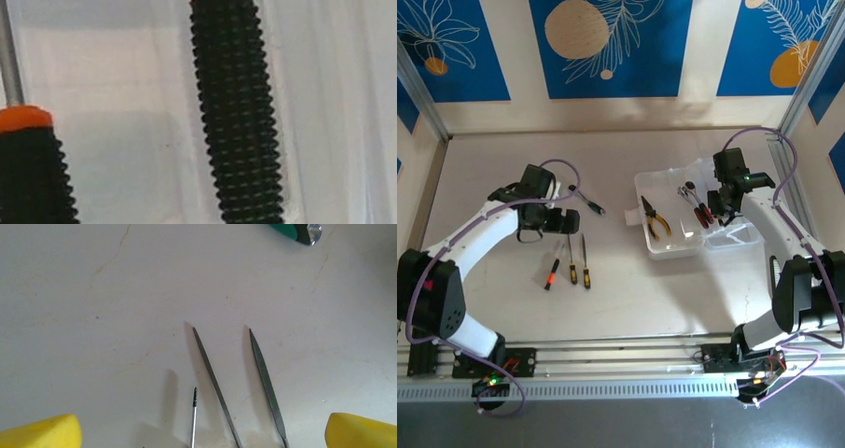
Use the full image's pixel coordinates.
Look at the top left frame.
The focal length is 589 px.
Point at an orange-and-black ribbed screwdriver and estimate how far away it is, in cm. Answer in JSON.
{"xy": [242, 172], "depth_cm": 10.3}
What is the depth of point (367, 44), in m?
0.230
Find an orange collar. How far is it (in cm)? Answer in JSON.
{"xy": [19, 120], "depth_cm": 9.5}
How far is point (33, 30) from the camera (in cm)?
20.7
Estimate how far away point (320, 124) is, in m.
0.229
